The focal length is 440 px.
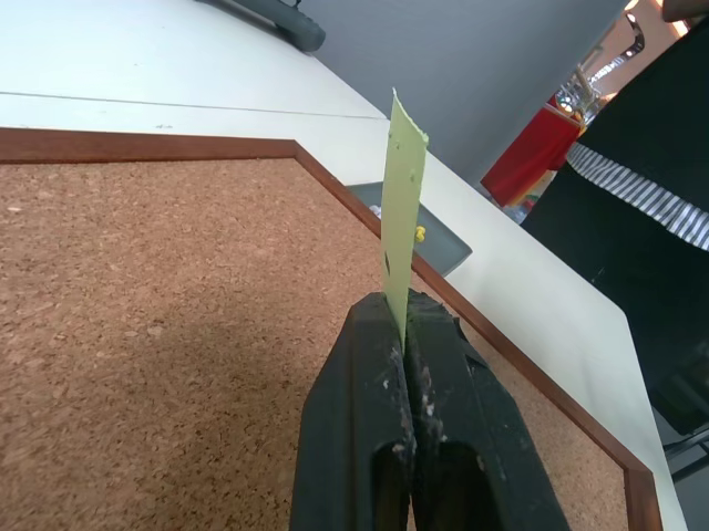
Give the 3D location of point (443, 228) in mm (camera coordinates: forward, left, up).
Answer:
(401, -82, 39)

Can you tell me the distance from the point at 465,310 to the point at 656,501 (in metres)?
0.135

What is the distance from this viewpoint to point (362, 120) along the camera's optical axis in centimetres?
54.5

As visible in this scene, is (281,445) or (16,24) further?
(16,24)

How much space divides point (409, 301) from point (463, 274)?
0.278m

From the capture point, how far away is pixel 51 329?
11.4 cm

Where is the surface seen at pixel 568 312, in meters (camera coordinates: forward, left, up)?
(0.447, -0.221, -0.043)

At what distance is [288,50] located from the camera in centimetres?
59.0

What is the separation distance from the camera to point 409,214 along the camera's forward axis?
81 mm

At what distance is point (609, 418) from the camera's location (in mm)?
307

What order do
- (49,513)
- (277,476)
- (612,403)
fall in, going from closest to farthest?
1. (49,513)
2. (277,476)
3. (612,403)

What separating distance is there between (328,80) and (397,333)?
59.0cm

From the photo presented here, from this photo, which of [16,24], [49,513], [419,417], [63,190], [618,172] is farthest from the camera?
[618,172]

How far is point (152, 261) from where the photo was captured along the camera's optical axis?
0.495 ft

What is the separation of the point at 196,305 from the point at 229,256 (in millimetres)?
34

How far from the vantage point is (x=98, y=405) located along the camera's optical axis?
0.106 m

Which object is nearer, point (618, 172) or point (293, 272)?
point (293, 272)

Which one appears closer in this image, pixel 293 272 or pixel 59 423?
pixel 59 423

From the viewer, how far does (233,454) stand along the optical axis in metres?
0.117

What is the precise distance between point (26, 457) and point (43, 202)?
0.288 feet

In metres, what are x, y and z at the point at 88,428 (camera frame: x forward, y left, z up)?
(0.102, 0.063, -0.037)

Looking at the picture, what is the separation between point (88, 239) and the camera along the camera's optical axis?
142mm
